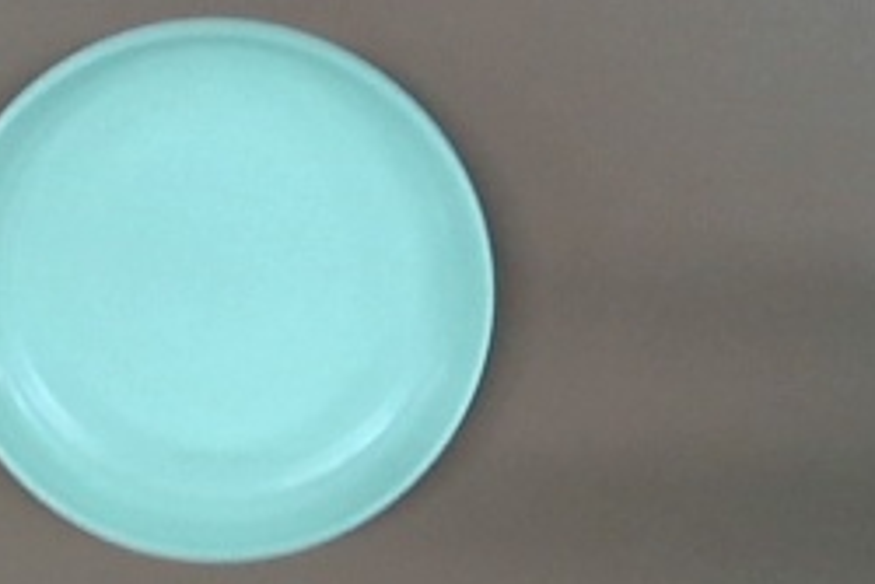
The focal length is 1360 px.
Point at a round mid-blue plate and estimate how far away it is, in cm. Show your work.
Position in the image: (215, 260)
Edges: (215, 19), (215, 561)
Apparent size = 561 - 19 = 542 px
True size ≈ 20.0 cm
Depth = focal length * true size / apparent size = 1360 * 20.0 / 542 = 50.2 cm
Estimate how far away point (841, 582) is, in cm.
52.6
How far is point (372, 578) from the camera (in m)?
0.533
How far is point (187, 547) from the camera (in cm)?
50.7
